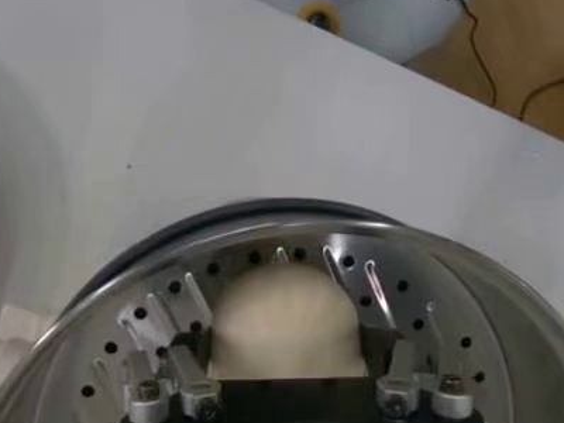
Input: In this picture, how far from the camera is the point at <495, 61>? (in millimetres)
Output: I'd say 1240mm.
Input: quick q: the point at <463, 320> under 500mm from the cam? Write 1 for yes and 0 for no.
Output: 1
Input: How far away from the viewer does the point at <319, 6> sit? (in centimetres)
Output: Roughly 88.6cm from the viewpoint.
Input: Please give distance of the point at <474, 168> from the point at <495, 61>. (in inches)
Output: Best guess: 38.3in.
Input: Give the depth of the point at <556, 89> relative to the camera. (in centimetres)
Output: About 127.3cm from the camera.
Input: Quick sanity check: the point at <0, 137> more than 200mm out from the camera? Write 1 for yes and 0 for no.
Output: 1
